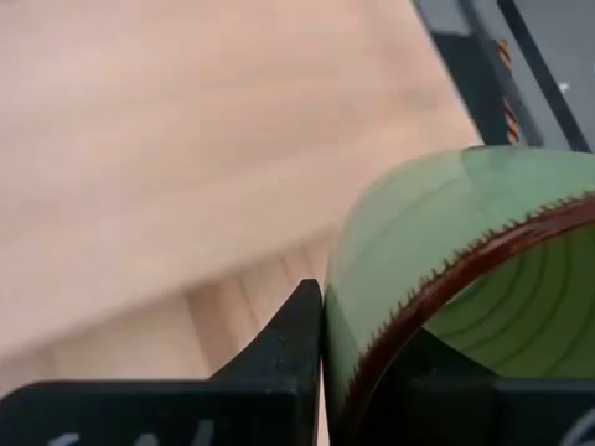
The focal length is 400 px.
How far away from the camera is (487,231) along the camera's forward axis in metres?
0.065

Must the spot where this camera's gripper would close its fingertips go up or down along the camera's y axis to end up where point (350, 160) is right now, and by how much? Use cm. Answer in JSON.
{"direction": "up", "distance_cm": 5.6}

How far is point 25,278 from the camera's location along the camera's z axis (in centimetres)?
20.5

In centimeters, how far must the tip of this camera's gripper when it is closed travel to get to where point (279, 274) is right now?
12.2

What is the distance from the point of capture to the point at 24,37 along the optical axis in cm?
23.3

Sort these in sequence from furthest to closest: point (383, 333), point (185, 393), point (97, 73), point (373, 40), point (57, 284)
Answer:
point (373, 40) > point (97, 73) > point (57, 284) > point (383, 333) > point (185, 393)

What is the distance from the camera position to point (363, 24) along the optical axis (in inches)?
10.39

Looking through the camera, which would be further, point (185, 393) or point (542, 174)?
point (542, 174)

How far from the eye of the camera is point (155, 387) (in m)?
0.034

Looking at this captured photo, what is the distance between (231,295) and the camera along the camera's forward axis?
0.247 metres

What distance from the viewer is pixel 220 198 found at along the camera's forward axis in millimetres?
226

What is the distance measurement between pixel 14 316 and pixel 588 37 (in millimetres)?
1744

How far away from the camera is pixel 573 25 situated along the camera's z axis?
1350mm

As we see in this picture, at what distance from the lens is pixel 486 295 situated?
5.09 inches

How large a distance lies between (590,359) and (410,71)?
0.665ft

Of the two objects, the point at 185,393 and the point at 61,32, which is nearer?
the point at 185,393

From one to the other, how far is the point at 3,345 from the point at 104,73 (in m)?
0.157

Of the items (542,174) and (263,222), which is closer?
(542,174)

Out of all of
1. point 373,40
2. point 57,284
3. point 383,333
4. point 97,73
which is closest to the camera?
point 383,333

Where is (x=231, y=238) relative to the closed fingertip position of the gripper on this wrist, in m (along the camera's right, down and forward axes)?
(-0.047, -0.010, 0.113)

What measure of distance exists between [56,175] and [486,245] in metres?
0.226

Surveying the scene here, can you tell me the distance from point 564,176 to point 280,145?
0.181 metres

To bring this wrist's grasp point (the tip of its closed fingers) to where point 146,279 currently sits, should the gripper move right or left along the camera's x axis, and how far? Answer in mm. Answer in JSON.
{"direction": "left", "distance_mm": 90}

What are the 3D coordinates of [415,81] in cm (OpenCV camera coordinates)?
(7.7, -9.2, 25.9)

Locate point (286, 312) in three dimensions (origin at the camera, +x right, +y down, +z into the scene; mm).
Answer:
(-2, 18, 82)

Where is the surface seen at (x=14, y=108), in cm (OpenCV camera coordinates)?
(-15.9, -6.4, 22.3)

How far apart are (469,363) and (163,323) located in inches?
8.40
